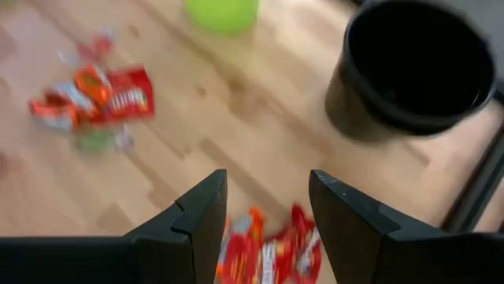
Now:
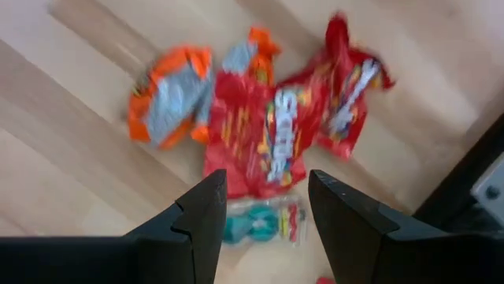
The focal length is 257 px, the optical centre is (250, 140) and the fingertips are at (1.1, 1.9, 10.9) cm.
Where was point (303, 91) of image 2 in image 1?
[279, 244]
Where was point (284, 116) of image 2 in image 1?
[268, 259]
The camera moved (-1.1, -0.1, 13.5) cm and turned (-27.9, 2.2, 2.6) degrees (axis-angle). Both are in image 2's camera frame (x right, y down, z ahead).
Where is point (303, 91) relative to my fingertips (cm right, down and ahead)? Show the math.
Match in image 1: (279, 244)
Lens distortion: small
Without the rotation = (279, 244) rotated by (27.9, -2.2, -2.6) degrees = (269, 112)
Disparity in x = 269 - 303 = -34 px
Pixels from centre = 269 - 250 = 19 px
Depth = (focal length * move right - pixels from centre * move ahead) / disparity = (257 * (-1.1) - 19 * 13.5) / (-34) = (-282.7 - 256.5) / (-34) = -539.2 / (-34) = 15.9 cm
Right of the camera = (x - centre x) * depth / focal length = (303 - 250) * 15.9 / 257 = 3.3 cm
Down from the camera = (y - centre y) * depth / focal length = (91 - 140) * 15.9 / 257 = -3.0 cm
Offset = (right, down, depth) - fingertips = (3.3, -3.0, 15.9) - (1.1, 1.9, 10.9) = (2.2, -4.9, 5.0) cm
Between the fingers? no
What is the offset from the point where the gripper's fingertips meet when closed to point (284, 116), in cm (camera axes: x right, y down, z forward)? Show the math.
Match in image 1: (268, 259)
Lens distortion: small
Without the rotation = (268, 259) rotated by (27.9, -2.2, -2.6) degrees = (259, 126)
Disparity in x = 259 - 284 = -25 px
Pixels from centre = 259 - 250 = 9 px
Depth = (focal length * move right - pixels from centre * move ahead) / disparity = (257 * (-1.1) - 9 * 13.5) / (-25) = (-282.7 - 121.5) / (-25) = -404.2 / (-25) = 16.2 cm
Right of the camera = (x - centre x) * depth / focal length = (284 - 250) * 16.2 / 257 = 2.1 cm
Down from the camera = (y - centre y) * depth / focal length = (116 - 140) * 16.2 / 257 = -1.5 cm
Offset = (right, down, depth) - fingertips = (2.1, -1.5, 16.2) - (1.1, 1.9, 10.9) = (1.0, -3.4, 5.3) cm
Between the fingers? no
